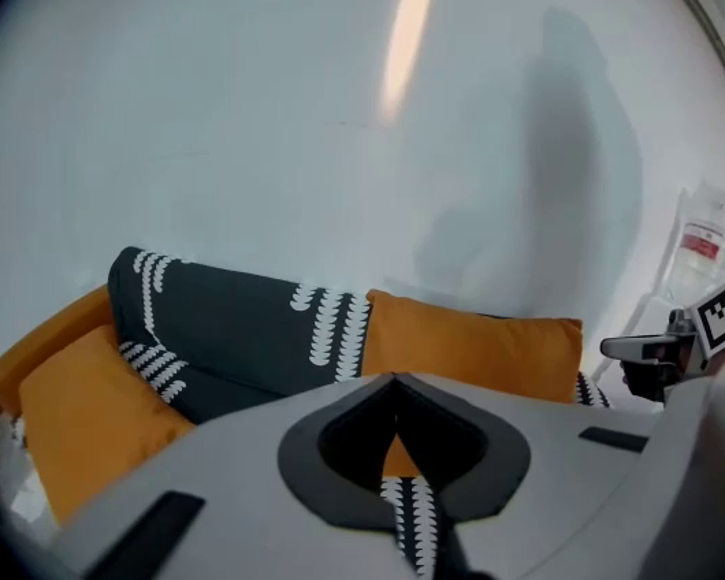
Find the distance between the large cushion @ (480, 349) and the camera. A rough figure will do.

31 cm.

Estimate the true distance between the large cushion @ (480, 349) and point (223, 118). A rough figure will do.

72 cm.

How far away from the viewer does point (318, 231) sit? A rough figure will do.

44 cm.

How far from point (409, 270) is point (353, 348)? A rough figure will do.

22 cm.

Please tell me the depth of point (475, 364) as seen from the camera. A rough figure will do.

31 cm.

Range to point (541, 225)? A rough figure will do.

36 cm.

Measure point (318, 231) to point (230, 241), straight line. A rough figure will do.

24 cm.

Point (223, 118) — depth? A rough figure will do.

34 cm.

